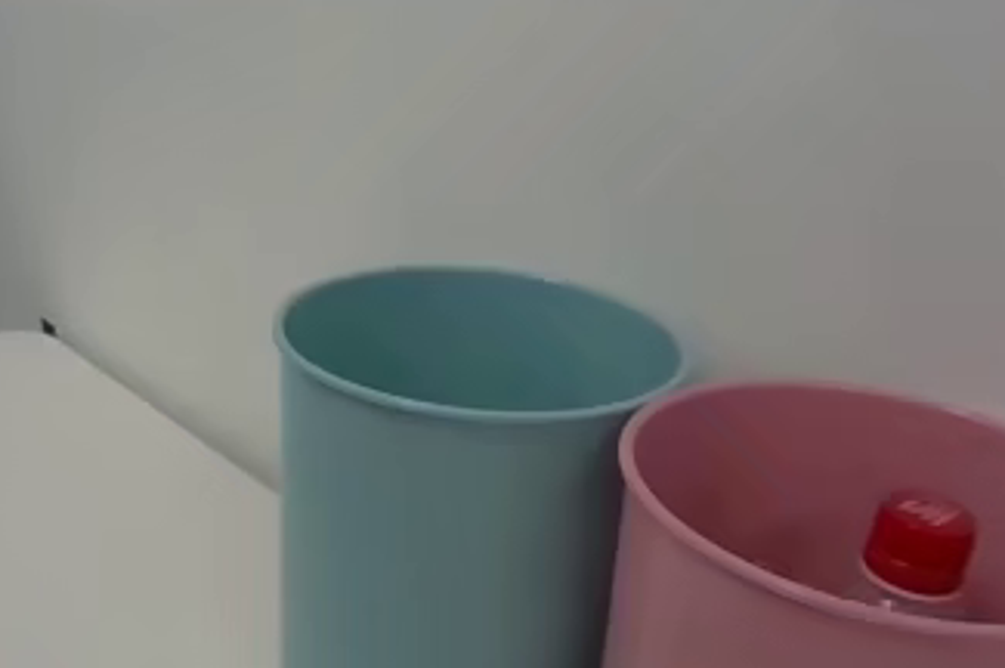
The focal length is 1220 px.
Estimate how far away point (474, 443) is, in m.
0.41
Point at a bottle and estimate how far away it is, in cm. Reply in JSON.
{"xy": [910, 548], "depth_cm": 40.8}
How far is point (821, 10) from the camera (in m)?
0.45
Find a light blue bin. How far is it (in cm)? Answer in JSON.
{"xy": [453, 496], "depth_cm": 42.3}
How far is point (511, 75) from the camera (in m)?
0.57
